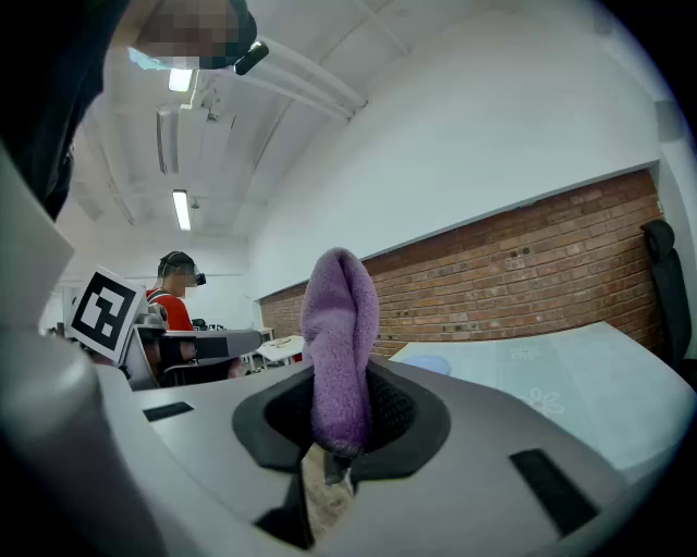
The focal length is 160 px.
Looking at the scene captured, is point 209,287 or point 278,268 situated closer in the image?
point 278,268

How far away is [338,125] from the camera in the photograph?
4.310ft

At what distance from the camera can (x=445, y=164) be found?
0.728 m

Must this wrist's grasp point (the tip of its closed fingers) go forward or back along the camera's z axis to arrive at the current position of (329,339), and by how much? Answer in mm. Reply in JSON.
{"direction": "back", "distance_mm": 24}

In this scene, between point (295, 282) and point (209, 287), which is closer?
point (295, 282)

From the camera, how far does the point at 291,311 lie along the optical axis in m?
2.383

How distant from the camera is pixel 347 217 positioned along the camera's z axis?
4.230ft

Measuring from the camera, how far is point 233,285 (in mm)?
3408

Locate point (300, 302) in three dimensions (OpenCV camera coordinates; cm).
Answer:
(-64.2, 37.6, 216.9)

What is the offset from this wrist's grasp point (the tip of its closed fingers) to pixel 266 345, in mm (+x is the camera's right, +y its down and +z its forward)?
(-857, 696, 1468)

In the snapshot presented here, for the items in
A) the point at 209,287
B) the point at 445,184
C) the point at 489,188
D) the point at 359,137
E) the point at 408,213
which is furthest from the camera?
the point at 209,287

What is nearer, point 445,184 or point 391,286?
point 445,184

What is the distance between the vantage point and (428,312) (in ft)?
3.237

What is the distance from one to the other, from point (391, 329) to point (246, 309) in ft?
11.676

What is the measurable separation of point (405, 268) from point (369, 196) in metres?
0.578

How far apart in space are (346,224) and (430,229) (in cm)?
67.3

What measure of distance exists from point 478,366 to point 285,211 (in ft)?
8.109

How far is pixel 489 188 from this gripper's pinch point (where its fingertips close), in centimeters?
97.6

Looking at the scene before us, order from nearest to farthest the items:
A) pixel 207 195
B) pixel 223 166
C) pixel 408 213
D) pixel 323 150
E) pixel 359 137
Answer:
pixel 408 213
pixel 359 137
pixel 323 150
pixel 223 166
pixel 207 195

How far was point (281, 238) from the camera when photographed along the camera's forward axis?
2.232 metres

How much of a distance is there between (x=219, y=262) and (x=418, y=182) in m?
4.200

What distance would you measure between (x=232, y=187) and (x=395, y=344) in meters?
3.060

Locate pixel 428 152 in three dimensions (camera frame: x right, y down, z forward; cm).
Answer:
(48.3, -73.0, 78.5)

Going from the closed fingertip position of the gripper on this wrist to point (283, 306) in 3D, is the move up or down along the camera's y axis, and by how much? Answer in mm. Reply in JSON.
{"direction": "down", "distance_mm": 457}

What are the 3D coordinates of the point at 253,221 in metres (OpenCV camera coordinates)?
(-2.029, -1.168, 3.176)

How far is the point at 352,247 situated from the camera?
1.268 metres

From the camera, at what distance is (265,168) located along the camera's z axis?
75.76 inches
